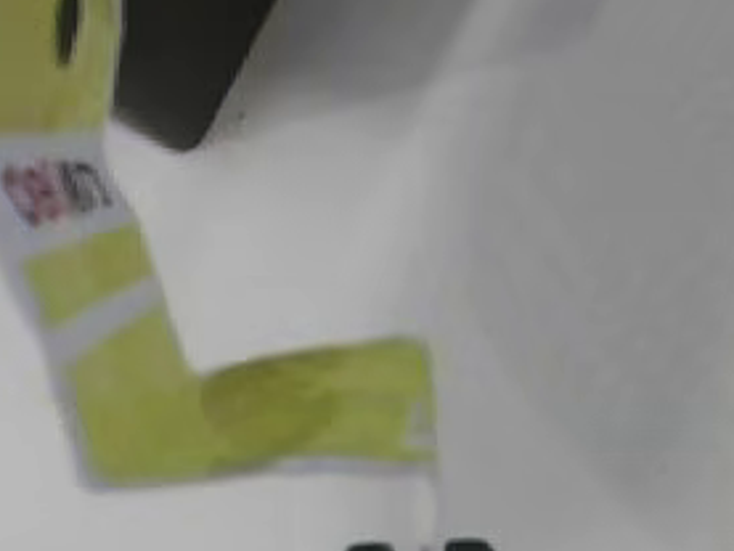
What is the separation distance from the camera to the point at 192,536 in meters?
0.292

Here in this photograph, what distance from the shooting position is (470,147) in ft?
0.965

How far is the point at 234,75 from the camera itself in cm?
30.2

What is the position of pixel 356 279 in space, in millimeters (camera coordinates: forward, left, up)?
(294, 2, -1)

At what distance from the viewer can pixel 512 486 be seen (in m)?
0.285

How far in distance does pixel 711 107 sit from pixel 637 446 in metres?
0.077

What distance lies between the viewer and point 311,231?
0.297 metres

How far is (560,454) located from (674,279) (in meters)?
0.046

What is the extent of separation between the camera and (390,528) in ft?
0.942

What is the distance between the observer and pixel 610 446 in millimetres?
284

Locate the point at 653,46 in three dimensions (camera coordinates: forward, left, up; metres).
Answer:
(0.291, -0.064, 0.051)

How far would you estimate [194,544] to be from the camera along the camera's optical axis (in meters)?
0.292

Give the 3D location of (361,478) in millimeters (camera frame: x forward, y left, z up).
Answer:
(289, 1, -45)

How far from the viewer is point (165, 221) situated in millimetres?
301
